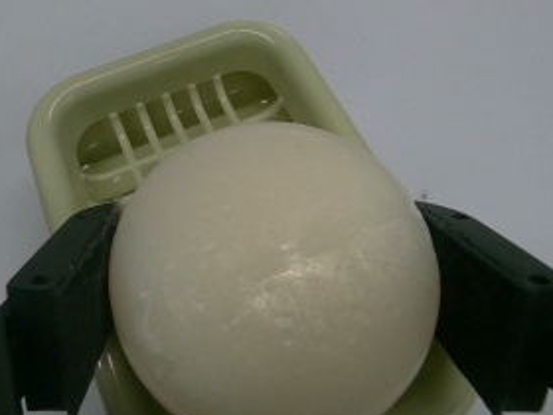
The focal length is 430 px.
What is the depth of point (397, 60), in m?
0.17
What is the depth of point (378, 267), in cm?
7.3
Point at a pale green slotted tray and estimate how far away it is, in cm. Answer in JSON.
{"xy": [232, 76], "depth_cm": 13.8}
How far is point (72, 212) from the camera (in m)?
0.10
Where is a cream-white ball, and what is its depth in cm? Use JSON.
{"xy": [275, 289], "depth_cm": 7.0}
